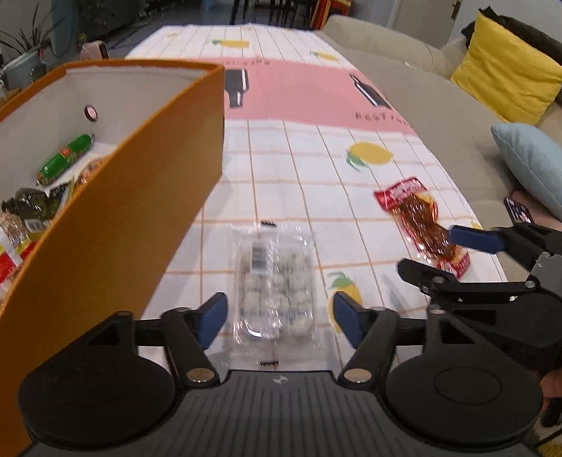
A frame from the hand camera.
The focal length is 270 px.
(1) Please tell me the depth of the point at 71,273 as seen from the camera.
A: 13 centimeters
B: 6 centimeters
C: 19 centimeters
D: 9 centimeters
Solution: D
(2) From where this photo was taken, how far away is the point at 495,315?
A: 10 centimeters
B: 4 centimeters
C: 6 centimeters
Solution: A
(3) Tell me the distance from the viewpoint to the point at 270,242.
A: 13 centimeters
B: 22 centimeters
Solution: B
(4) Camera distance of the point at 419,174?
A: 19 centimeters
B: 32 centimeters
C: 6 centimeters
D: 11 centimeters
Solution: B
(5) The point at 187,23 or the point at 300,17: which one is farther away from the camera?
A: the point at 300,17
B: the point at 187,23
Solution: A
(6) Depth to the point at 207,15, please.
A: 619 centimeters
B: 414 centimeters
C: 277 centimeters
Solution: C
